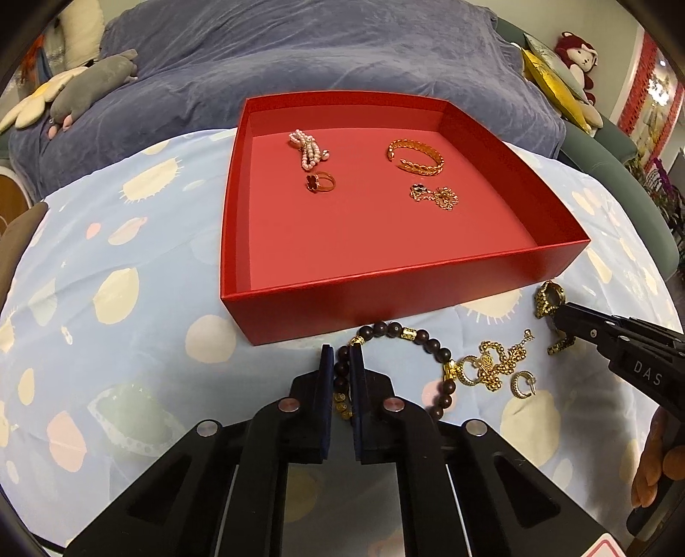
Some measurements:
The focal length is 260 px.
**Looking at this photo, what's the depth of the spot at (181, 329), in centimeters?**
12.8

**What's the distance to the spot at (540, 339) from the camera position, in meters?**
0.146

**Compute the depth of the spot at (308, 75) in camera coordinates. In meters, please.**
0.524

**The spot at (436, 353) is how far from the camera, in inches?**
5.3

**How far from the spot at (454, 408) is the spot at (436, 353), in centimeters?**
3.2

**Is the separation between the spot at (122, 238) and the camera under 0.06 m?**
no

